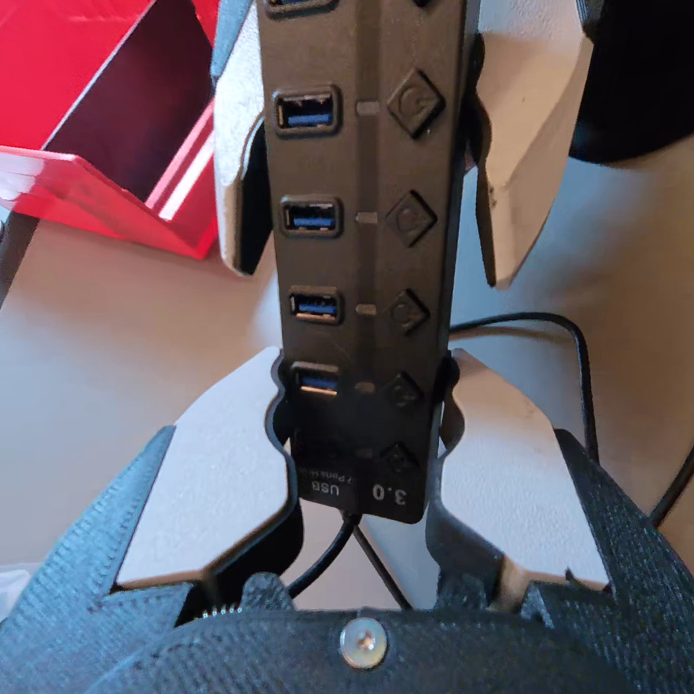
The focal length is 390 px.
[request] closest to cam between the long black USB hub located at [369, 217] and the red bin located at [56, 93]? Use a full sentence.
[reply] For the long black USB hub located at [369, 217] versus the red bin located at [56, 93], closer to the camera is the long black USB hub.
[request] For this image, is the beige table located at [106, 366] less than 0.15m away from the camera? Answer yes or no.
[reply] No
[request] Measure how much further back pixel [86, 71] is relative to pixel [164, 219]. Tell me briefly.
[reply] Along the depth axis, pixel [86, 71] lies beyond pixel [164, 219] by 0.20m.
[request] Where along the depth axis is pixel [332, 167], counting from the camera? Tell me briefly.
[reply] The camera depth at pixel [332, 167] is 0.09m.
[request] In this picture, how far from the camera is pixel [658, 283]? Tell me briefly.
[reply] The photo places pixel [658, 283] at a depth of 0.20m.
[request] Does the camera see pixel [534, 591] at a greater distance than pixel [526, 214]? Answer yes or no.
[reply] No
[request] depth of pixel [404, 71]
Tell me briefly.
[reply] Pixel [404, 71] is at a depth of 0.08m.
